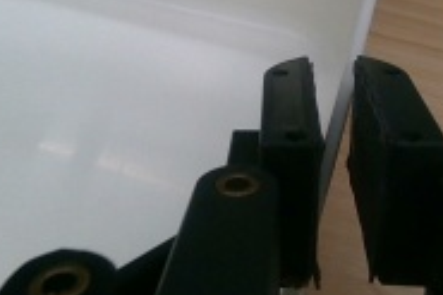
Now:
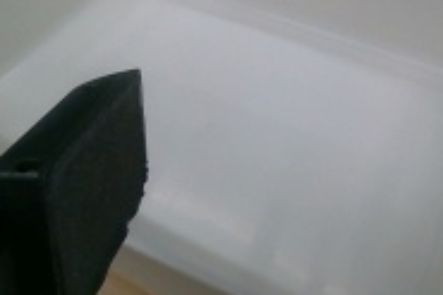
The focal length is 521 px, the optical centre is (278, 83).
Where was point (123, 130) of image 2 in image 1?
on the gripper
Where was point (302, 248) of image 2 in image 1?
out of view
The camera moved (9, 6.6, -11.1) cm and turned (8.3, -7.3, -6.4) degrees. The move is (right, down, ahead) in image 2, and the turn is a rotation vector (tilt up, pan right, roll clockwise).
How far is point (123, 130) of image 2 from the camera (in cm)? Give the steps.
In image 1: it moves with the camera, so can't triangulate
Depth by eye ~ 8.5 cm
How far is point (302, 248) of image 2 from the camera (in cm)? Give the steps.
In image 1: out of view, so can't triangulate
Depth by eye ~ 22.9 cm
